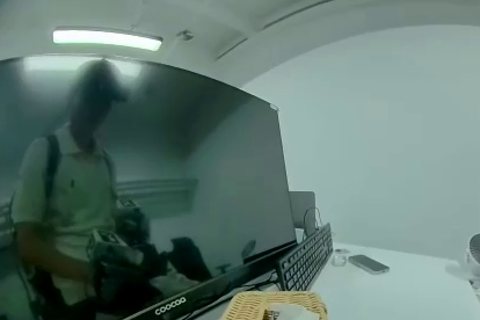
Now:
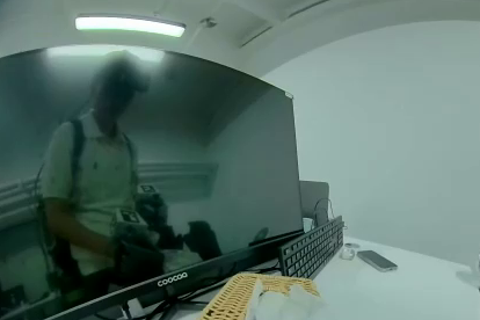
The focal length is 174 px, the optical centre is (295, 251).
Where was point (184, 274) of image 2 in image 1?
[182, 299]
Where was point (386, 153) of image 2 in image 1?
[368, 159]
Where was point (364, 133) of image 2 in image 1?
[345, 141]
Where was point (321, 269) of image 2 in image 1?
[316, 278]
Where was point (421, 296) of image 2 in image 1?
[417, 294]
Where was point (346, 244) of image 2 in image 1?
[336, 250]
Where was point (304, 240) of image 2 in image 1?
[299, 251]
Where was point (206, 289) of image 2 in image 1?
[202, 310]
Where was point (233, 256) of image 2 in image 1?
[229, 275]
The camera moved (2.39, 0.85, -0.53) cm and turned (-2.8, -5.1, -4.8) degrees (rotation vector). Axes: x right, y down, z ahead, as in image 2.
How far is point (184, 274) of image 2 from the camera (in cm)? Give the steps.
Same point in image 1: (182, 299)
Lens distortion: too large to triangulate
Depth by eye ≈ 22.7 cm
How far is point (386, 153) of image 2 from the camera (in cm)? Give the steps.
Same point in image 1: (368, 159)
Lens distortion: too large to triangulate
Depth by eye ≈ 60.9 cm
